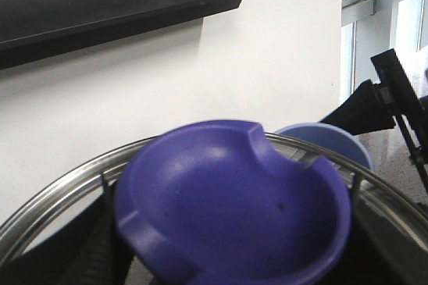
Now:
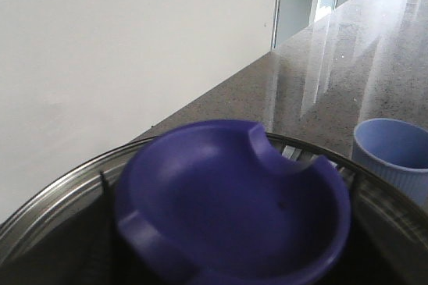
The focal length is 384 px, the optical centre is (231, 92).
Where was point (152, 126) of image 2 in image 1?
hidden
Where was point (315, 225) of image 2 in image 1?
on the gripper
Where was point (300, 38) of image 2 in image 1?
hidden
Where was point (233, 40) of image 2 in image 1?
[303, 103]
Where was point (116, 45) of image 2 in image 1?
[206, 120]
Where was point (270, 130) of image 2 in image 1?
hidden
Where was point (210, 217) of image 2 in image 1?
moved
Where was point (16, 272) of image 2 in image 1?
on the gripper
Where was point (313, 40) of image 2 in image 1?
hidden
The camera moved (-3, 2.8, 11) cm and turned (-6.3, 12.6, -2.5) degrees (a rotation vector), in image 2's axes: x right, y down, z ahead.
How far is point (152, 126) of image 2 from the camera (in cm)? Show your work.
In image 1: hidden, so can't triangulate
Estimated depth ≈ 52.6 cm
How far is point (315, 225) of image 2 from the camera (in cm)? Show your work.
In image 1: it moves with the camera, so can't triangulate
Estimated depth ≈ 10.7 cm
